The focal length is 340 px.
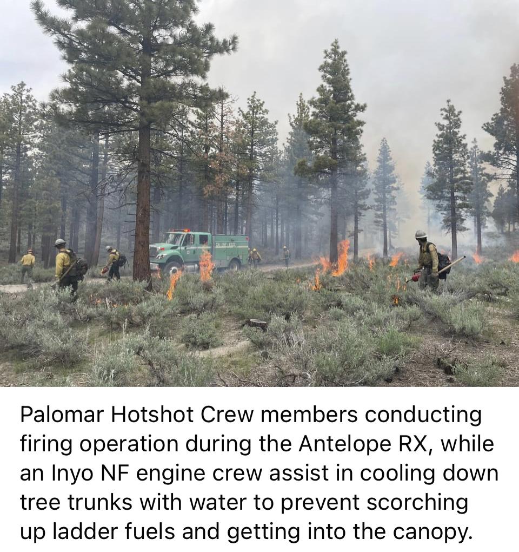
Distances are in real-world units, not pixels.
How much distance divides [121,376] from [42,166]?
32.1 meters

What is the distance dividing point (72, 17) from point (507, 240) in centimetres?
5167

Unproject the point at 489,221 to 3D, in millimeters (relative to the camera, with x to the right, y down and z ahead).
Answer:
(47966, -11442, 70688)

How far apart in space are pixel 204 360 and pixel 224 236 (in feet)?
59.1

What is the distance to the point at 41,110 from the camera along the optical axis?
39.8 ft

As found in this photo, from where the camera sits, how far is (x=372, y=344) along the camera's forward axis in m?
5.19

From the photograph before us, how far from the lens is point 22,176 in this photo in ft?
111

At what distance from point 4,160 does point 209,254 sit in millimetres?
26381

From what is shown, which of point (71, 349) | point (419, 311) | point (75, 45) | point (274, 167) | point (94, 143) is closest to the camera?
point (71, 349)

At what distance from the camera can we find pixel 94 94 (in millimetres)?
11344

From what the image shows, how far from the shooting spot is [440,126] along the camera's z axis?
32.2 metres

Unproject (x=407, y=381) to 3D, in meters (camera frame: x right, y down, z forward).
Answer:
(2.00, 1.42, 4.56)

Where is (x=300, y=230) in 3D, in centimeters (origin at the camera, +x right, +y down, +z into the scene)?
(512, -573, 4250)

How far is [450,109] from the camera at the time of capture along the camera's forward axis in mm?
31750

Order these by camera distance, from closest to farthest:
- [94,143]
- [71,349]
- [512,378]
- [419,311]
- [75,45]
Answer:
[512,378]
[71,349]
[419,311]
[75,45]
[94,143]

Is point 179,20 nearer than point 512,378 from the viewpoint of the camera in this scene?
No

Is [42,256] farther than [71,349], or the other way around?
[42,256]

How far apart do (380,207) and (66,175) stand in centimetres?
4027

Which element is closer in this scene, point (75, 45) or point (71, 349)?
point (71, 349)

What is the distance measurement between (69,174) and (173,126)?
76.3 feet

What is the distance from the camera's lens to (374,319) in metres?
6.93

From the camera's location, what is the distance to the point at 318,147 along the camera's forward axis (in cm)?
2319

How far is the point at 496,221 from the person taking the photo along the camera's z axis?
46.9m
